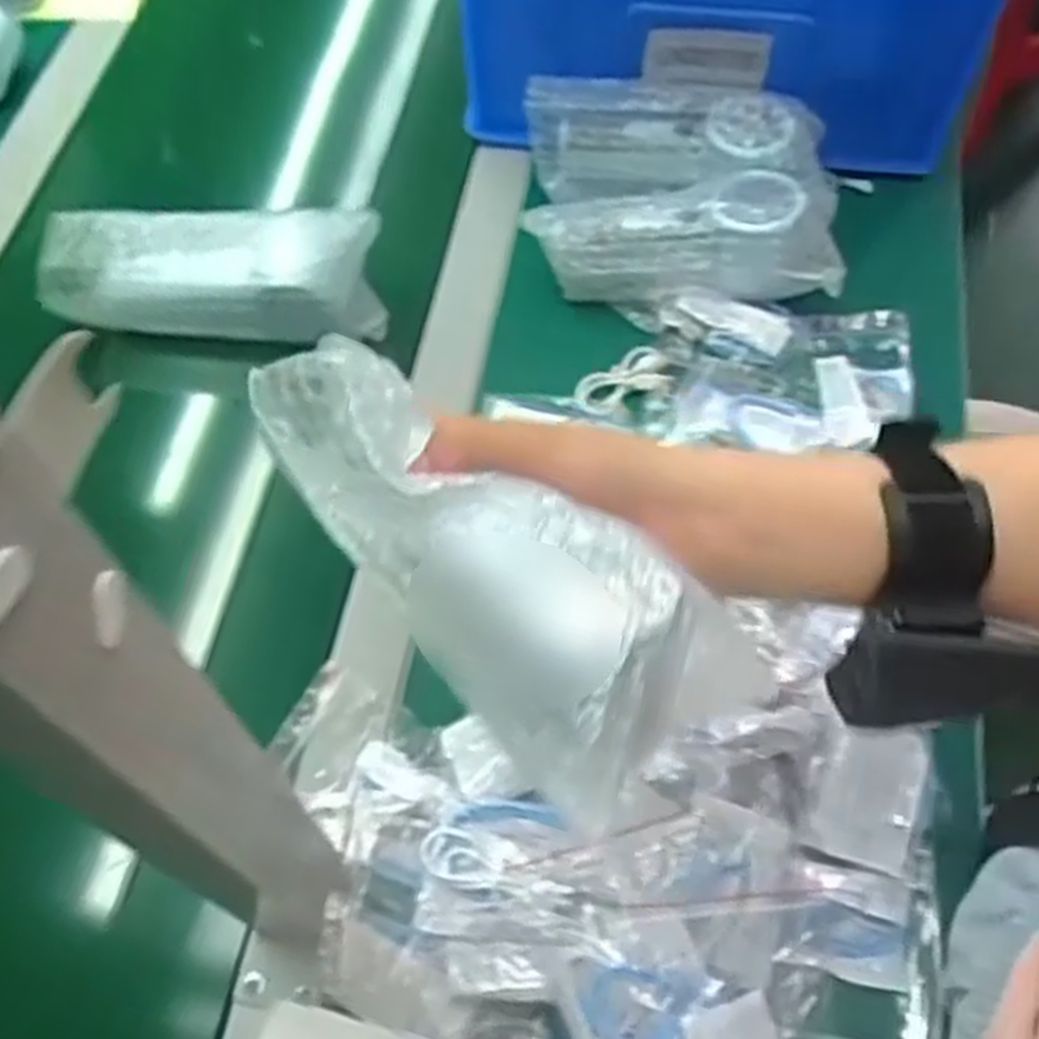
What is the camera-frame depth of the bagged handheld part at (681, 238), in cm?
65.1
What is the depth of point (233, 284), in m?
0.619
